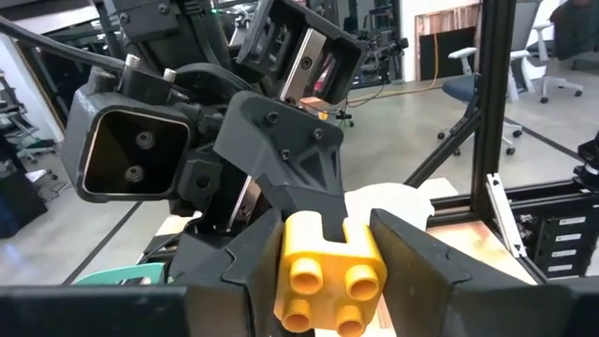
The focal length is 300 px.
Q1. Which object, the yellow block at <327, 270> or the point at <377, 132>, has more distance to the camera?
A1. the point at <377, 132>

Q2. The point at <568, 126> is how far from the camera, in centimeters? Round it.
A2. 270 centimeters

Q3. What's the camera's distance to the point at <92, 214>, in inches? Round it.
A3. 110 inches

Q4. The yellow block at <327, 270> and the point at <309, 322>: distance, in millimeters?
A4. 17 millimeters

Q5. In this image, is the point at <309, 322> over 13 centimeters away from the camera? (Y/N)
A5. N

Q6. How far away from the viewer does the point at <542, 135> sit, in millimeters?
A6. 2650 millimeters

